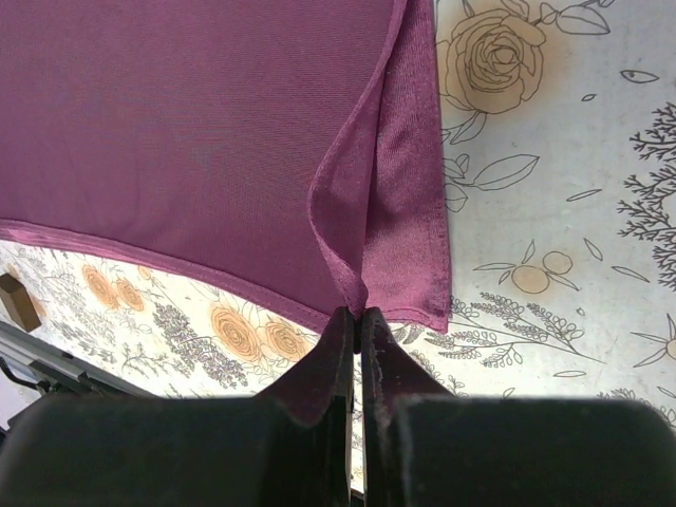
Are the camera and the point at column 393, row 106 separated by more than 9 centimetres? Reply YES or NO. YES
Taking 40 centimetres as the threshold, is the point at column 443, row 229 beyond it from the camera? Reply YES or NO. NO
Let me know the depth of the point at column 658, row 284. A rough figure will do. 12 centimetres or so.
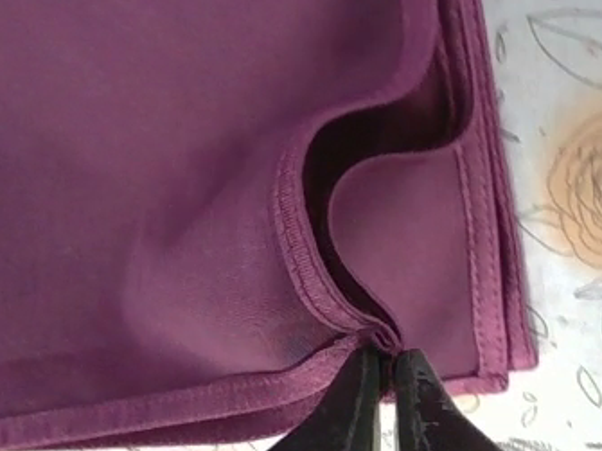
Are the camera and the point at column 292, row 85 separated by more than 8 centimetres? Reply YES or NO. YES
Taking 40 centimetres as the threshold, is the point at column 166, row 236 beyond it from the camera? Reply YES or NO. NO
Let me know the depth of the point at column 44, row 318. A rough figure will do. 23 centimetres or so.
